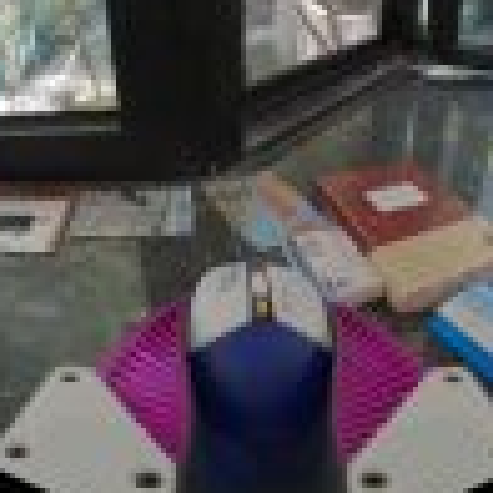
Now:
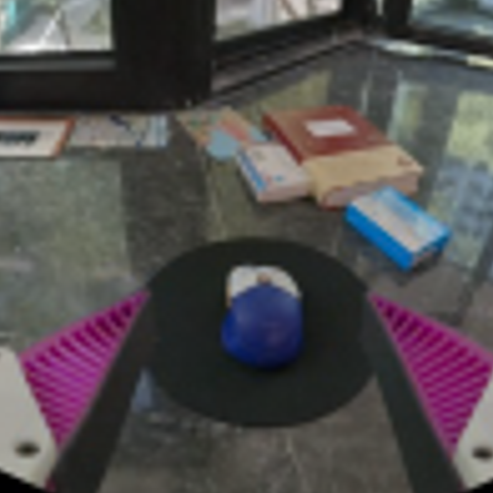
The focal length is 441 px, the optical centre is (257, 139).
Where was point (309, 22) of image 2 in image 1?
[347, 53]
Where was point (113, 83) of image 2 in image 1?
[121, 147]
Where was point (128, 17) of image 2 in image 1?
[134, 65]
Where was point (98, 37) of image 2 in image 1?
[100, 92]
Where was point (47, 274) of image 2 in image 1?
hidden
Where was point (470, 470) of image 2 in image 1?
on the gripper
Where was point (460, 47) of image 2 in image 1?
out of view
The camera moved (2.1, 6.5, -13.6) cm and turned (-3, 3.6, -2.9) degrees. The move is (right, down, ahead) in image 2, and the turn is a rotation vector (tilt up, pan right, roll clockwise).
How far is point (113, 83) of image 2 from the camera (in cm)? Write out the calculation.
In image 1: (121, 147)
Lens distortion: too large to triangulate
Estimated depth ≈ 67.7 cm
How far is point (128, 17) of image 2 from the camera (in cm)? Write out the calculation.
In image 1: (134, 65)
Lens distortion: too large to triangulate
Estimated depth ≈ 62.4 cm
